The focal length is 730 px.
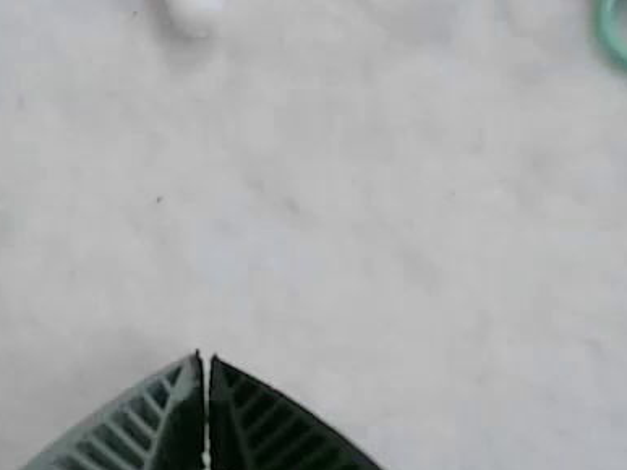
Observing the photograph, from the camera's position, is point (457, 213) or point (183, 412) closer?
point (183, 412)

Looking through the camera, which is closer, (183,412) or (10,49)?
(183,412)

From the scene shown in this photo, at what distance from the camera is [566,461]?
0.166 metres

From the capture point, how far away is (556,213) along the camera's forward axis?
175 mm

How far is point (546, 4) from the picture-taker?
182 mm

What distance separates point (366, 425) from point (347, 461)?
6.7cm

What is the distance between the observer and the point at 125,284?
0.177 m

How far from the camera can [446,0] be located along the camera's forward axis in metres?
0.184

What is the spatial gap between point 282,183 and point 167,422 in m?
0.081

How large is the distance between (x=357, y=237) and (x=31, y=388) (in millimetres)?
87

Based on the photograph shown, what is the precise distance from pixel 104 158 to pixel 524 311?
0.108 meters

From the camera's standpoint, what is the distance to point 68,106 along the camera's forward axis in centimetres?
18.4

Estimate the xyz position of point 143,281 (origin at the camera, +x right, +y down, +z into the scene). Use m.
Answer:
(-0.042, 0.011, 0.177)

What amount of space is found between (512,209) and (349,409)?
0.060m

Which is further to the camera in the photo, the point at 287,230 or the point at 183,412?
the point at 287,230

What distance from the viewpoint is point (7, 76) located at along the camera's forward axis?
0.611 feet

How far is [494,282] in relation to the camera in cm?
17.3

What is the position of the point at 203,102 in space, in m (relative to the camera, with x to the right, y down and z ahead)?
(-0.028, -0.033, 0.183)

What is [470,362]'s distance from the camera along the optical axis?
0.560 feet

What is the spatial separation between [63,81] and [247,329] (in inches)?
3.15

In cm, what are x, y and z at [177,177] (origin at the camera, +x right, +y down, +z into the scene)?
(-3.4, -1.4, 18.1)
